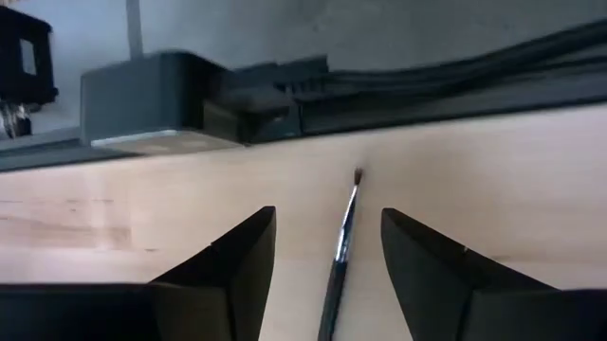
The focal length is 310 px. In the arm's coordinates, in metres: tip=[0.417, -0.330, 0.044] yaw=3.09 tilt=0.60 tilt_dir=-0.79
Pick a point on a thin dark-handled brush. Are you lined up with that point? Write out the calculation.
Thin dark-handled brush: at (343, 236)
Going straight down, the gripper lands at: (352, 220)
Offset right in the picture ≈ -0.005 m
Offset up in the picture ≈ -0.007 m
Picture right, in the arm's axes = (cos(yaw), sin(yaw)) = (cos(3.09), sin(3.09)) = (-0.999, 0.052)
Picture up, in the arm's axes = (-sin(yaw), cos(yaw)) = (-0.052, -0.999)
Move = offset right * picture right + offset up * picture up = -0.005 * (-0.999, 0.052) + (-0.007) * (-0.052, -0.999) = (0.005, 0.007) m
Goal = tip + move = (0.417, -0.330) + (0.005, 0.007) = (0.422, -0.323) m
Length of the move = sqrt(0.005^2 + 0.007^2) = 0.009 m
Lined up (within 0.02 m)? 0.009 < 0.02, so yes
